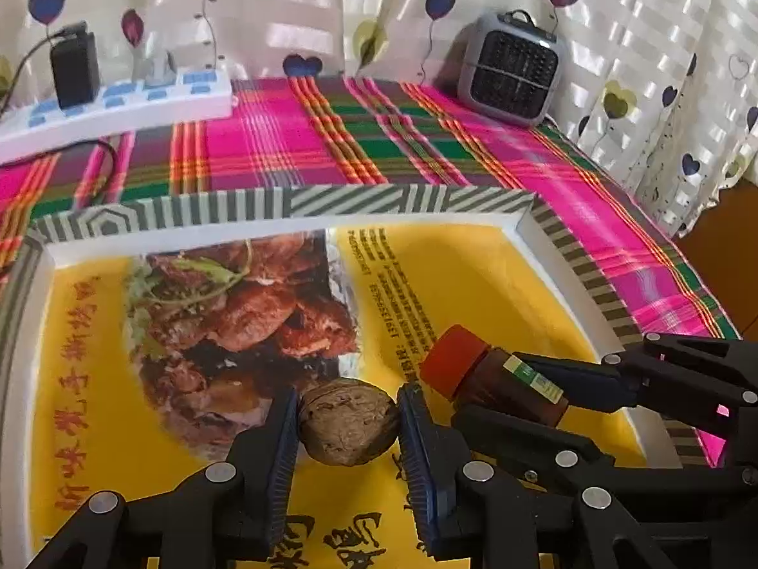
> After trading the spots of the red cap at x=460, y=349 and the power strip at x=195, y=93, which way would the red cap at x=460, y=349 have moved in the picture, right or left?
left
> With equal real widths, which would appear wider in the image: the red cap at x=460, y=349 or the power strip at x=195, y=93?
the red cap
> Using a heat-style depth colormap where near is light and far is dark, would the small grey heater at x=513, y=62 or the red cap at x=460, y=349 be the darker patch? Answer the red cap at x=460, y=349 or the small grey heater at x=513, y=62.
the small grey heater
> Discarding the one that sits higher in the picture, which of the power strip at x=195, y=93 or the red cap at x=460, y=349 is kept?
the red cap
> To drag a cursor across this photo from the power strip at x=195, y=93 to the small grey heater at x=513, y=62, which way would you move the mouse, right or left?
right
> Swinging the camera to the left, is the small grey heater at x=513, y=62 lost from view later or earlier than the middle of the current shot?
earlier
